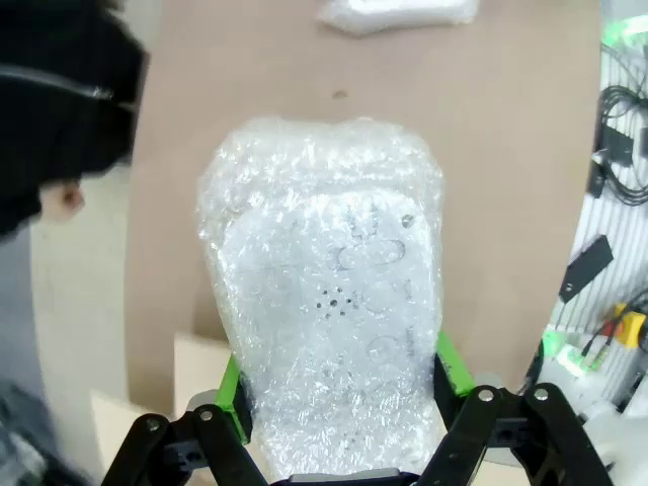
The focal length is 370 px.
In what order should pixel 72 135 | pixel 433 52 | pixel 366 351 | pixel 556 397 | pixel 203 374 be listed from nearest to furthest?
pixel 556 397, pixel 366 351, pixel 203 374, pixel 433 52, pixel 72 135

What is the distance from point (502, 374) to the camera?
47.9cm

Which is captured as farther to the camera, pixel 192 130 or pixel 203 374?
pixel 192 130

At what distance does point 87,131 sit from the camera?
0.432 meters

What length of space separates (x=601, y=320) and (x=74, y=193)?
1.065 metres

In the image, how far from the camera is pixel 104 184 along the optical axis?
126.0 cm

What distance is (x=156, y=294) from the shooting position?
1.473 ft

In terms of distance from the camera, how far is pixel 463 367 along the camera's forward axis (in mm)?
114

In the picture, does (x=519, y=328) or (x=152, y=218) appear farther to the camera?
(x=519, y=328)

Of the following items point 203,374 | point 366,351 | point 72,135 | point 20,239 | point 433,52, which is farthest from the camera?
point 20,239

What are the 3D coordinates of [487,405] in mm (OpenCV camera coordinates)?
(47, 45, 91)

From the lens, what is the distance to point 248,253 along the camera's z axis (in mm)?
107

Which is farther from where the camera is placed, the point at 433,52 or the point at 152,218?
the point at 152,218

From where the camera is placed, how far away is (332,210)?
10.6 cm

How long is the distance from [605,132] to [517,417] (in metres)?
0.686

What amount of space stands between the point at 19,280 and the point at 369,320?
77.38 inches

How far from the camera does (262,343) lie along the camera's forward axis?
11.5 cm

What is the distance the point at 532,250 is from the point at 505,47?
0.269 m

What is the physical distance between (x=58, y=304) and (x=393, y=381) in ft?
5.866

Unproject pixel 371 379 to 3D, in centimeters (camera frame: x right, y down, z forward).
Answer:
(1.7, 4.6, 12.0)

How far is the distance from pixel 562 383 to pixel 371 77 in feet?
2.047

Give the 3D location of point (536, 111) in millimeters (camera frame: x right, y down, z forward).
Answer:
(274, -173, 392)

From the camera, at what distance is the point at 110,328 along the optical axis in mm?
1384
